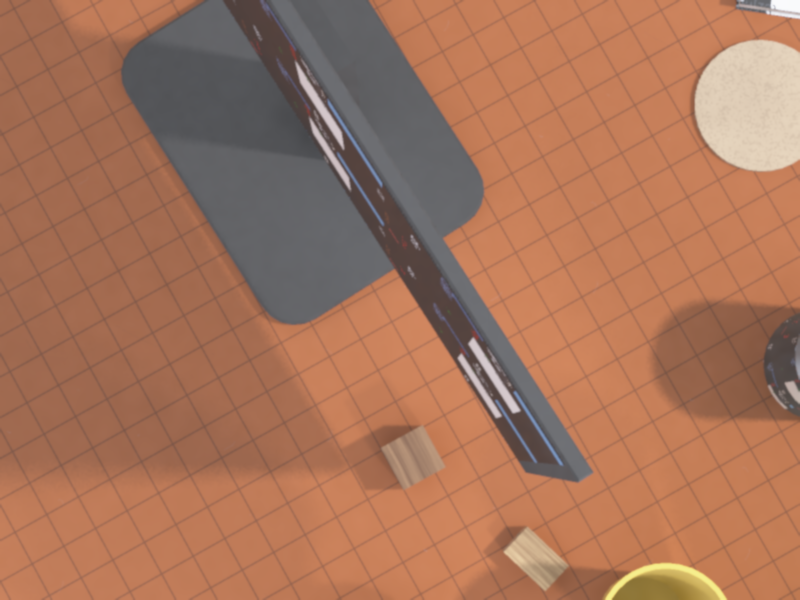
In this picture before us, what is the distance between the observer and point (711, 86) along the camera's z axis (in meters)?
1.301

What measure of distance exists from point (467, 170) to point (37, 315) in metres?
0.302

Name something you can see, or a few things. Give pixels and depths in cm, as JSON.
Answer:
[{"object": "block", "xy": [535, 558], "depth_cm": 126.4}, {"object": "monitor", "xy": [303, 201], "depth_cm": 128.8}]

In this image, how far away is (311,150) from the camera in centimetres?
129.1

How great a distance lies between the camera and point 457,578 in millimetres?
1280

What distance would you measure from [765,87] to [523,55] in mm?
163

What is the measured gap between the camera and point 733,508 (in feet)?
4.213

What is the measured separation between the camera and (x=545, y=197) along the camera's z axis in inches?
51.15

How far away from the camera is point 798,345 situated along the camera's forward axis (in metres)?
1.185

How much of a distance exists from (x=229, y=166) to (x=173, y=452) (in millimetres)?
193

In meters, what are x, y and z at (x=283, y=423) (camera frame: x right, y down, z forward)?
(-0.077, 0.082, 1.287)

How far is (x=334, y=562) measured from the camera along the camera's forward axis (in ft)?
4.200

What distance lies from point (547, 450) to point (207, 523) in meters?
0.460

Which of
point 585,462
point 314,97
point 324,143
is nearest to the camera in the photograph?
point 585,462

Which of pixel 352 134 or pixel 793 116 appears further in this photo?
pixel 793 116

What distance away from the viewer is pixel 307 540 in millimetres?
1281

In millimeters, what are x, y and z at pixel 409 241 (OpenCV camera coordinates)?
(4, -27, 901)

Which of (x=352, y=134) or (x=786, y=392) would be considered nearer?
(x=352, y=134)
